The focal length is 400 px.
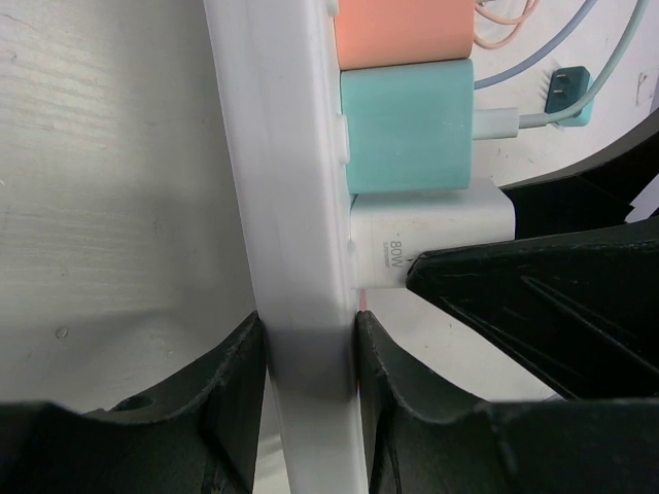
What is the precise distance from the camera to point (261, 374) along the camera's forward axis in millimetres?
121

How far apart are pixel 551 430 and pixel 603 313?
0.11 meters

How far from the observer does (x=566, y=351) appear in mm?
128

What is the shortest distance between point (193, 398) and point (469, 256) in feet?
0.30

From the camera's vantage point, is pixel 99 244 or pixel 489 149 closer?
pixel 99 244

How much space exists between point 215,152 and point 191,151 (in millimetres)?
10

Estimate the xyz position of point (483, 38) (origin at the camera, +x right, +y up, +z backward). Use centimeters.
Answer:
(9.9, 14.2, -26.7)

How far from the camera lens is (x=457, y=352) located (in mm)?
326

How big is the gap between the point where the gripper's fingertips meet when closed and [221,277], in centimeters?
4.7

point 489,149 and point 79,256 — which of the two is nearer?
point 79,256

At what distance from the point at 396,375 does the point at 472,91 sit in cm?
9.0

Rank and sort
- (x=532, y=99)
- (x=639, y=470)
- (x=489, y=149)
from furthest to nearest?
(x=532, y=99)
(x=489, y=149)
(x=639, y=470)

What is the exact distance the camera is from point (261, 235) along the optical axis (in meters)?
0.12

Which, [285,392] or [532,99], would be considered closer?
[285,392]

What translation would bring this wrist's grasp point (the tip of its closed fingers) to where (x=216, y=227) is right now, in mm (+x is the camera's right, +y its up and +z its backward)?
(-41, 34, -16)

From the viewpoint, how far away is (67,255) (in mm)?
130

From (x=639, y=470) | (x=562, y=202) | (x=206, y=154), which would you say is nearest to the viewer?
(x=639, y=470)

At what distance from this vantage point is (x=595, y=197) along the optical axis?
0.18 meters

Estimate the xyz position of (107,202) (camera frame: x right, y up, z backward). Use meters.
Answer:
(-0.077, 0.016, -0.135)

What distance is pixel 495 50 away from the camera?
280 mm

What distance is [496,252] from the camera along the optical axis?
0.418ft

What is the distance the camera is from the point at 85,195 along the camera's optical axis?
0.13 meters

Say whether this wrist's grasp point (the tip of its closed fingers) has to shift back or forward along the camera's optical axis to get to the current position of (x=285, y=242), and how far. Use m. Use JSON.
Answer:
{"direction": "back", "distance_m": 0.031}

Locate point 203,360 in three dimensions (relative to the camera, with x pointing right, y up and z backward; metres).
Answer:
(-0.032, -0.027, -0.097)

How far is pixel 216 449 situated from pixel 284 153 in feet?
0.24

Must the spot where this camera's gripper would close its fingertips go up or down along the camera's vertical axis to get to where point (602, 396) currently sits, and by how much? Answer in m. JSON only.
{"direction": "down", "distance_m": 0.022}

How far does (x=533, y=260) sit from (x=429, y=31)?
7.7 centimetres
